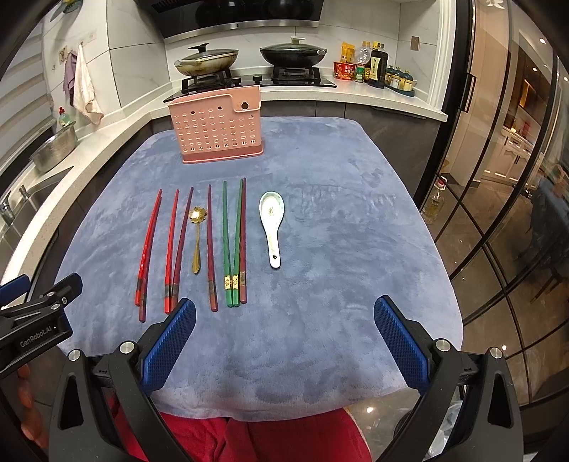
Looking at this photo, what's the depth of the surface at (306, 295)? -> Around 24.5 centimeters.
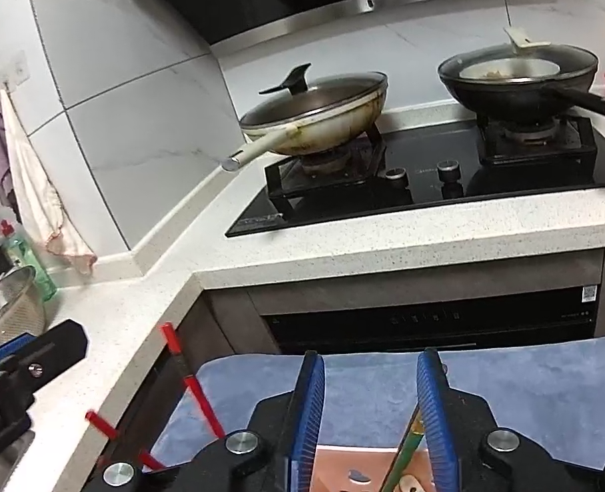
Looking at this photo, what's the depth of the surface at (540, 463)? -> Around 6.2 centimeters.
